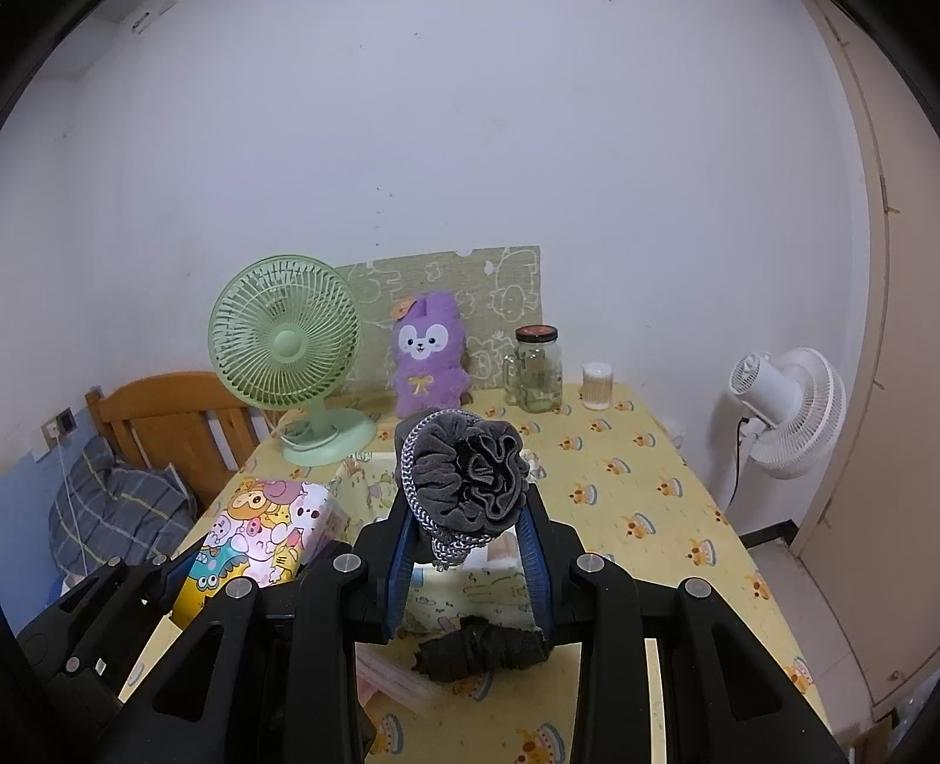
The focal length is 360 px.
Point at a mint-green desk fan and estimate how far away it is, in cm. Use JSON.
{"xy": [285, 322], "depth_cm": 40.8}
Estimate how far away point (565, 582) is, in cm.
7.3
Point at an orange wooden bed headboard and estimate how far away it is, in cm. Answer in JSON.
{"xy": [164, 409], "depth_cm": 75.0}
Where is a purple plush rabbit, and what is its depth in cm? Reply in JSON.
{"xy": [429, 338], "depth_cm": 61.0}
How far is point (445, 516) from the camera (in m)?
0.10
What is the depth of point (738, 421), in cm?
74.2
